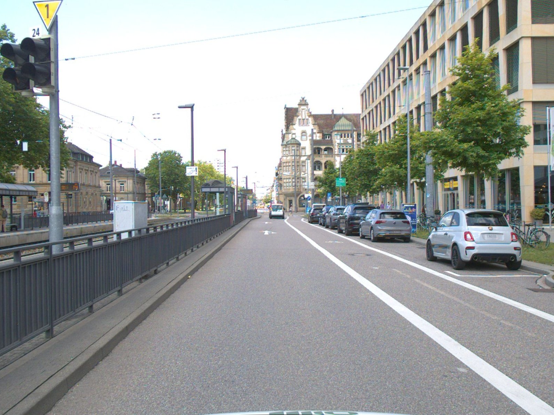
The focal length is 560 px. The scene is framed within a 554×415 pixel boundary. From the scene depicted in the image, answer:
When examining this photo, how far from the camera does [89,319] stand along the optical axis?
709cm

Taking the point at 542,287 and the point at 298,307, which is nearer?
the point at 298,307

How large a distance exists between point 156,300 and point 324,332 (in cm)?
293

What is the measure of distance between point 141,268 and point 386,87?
215ft

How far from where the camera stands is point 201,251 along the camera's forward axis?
17.7 m

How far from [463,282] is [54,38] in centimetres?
900

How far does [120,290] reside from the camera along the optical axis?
862cm

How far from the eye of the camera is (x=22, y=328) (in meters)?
5.13

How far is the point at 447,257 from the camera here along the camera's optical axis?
1507 centimetres

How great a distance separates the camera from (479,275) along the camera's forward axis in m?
13.0

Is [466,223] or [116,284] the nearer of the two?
[116,284]

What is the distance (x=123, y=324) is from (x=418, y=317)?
402 centimetres

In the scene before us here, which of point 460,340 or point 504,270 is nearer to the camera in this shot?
point 460,340

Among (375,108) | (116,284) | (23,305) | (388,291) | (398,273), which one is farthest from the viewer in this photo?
(375,108)

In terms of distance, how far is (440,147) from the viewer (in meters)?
23.9

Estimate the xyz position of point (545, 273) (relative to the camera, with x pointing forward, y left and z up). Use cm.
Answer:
(1330, -642, -151)

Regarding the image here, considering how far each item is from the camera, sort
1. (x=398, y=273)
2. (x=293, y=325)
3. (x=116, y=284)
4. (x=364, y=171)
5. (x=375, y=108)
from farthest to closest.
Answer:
(x=375, y=108)
(x=364, y=171)
(x=398, y=273)
(x=116, y=284)
(x=293, y=325)

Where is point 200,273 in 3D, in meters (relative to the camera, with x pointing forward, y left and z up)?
(12.86, 1.76, -1.44)

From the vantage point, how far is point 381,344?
6.25m

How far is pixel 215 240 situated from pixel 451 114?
41.6ft

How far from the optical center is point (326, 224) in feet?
136

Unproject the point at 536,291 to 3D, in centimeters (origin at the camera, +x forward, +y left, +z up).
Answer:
(1059, -493, -153)

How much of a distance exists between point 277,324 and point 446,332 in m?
2.13
